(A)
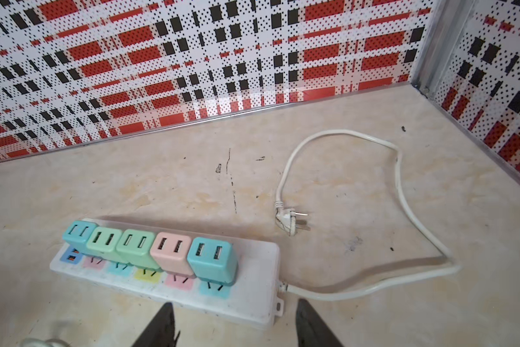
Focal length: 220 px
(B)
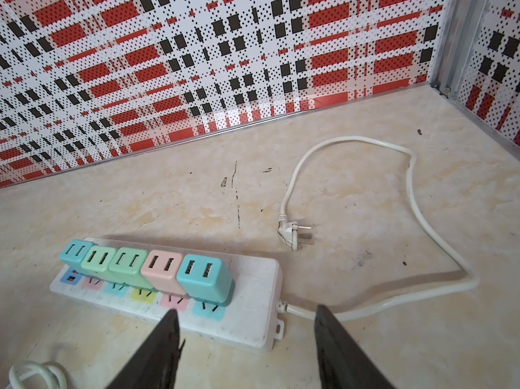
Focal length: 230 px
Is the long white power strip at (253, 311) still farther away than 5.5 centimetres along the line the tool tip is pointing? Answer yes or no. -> yes
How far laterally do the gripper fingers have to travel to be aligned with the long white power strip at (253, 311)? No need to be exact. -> Close to 1 centimetre to the right.
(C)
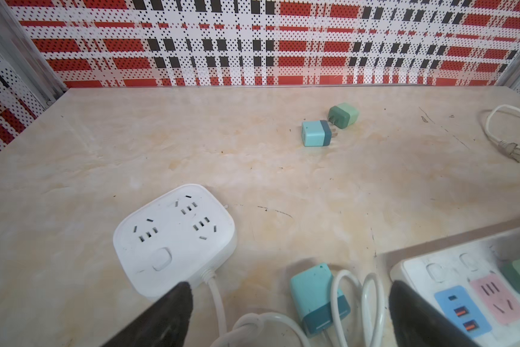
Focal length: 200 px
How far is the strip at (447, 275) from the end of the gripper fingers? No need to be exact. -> It's 19 centimetres.
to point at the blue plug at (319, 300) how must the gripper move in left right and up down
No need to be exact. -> Jog 3 centimetres to the right and 8 centimetres down.
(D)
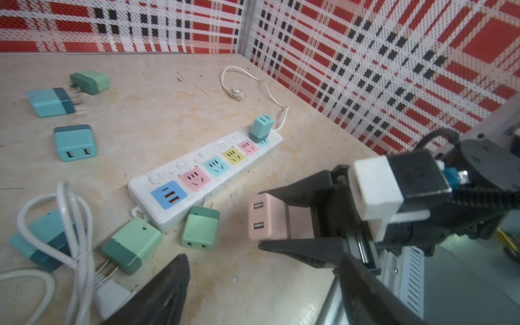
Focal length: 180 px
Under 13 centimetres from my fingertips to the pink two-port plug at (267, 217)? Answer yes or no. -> yes
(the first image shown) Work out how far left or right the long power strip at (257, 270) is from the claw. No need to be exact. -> 3 centimetres to the right.
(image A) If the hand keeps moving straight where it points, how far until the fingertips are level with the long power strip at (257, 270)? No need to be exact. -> Something like 11 centimetres.
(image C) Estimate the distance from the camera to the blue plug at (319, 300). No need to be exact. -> Roughly 18 centimetres from the viewpoint.
